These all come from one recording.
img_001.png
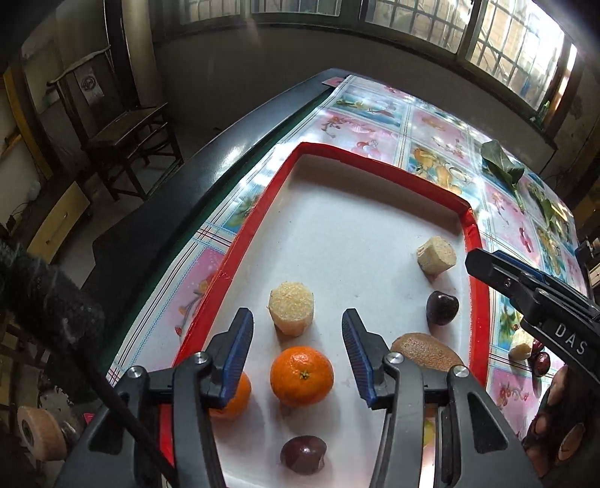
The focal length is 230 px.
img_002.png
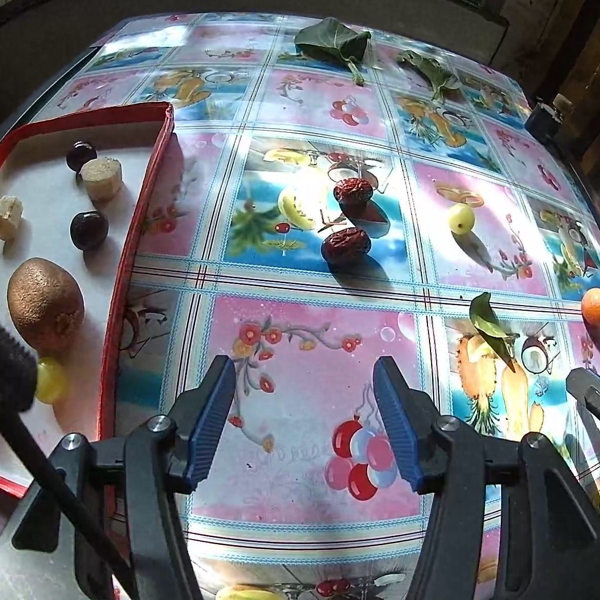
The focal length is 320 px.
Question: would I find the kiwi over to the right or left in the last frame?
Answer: Left

